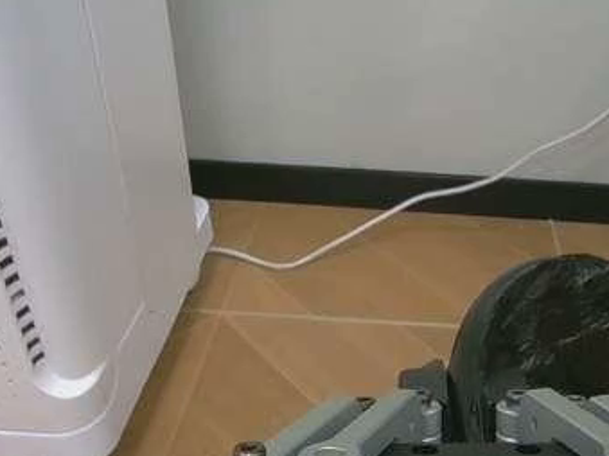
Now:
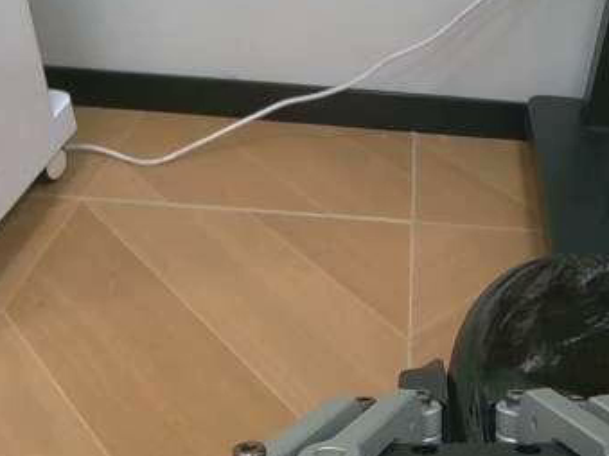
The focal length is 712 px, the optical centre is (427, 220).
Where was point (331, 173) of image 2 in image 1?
[478, 275]
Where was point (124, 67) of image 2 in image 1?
[250, 159]
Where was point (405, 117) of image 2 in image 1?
[544, 206]
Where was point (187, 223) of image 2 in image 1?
[340, 342]
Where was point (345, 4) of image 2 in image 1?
[489, 93]
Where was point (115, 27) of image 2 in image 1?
[243, 120]
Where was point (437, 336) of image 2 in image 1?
out of view
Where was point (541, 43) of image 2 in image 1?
out of view
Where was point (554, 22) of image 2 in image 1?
out of view
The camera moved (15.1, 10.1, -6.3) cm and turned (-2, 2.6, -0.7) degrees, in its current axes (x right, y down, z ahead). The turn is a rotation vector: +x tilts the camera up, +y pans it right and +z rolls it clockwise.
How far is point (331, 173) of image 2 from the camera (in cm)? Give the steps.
Same point in image 1: (478, 275)
Lens distortion: small
With the camera's turn undone = (478, 275) rotated by (2, -2.6, 0.7) degrees = (445, 250)
Parallax in x = 445 - 331 = 114 px
Pixels from centre = 445 - 427 = 18 px
Depth = (focal length · move right - pixels from centre · move ahead) / parallax = (712 · 15.1 - 18 · (-6.3)) / 114 = (10751.2 - (-113.4)) / 114 = 10864.6 / 114 = 95.3 cm
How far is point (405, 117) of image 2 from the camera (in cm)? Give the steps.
Same point in image 1: (544, 206)
Lens distortion: small
With the camera's turn undone = (544, 206) rotated by (2, -2.6, 0.7) degrees = (511, 183)
Parallax in x = 511 - 405 = 106 px
Pixels from centre = 511 - 427 = 84 px
Depth = (focal length · move right - pixels from centre · move ahead) / parallax = (712 · 15.1 - 84 · (-6.3)) / 106 = (10751.2 - (-529.2)) / 106 = 11280.4 / 106 = 106.4 cm
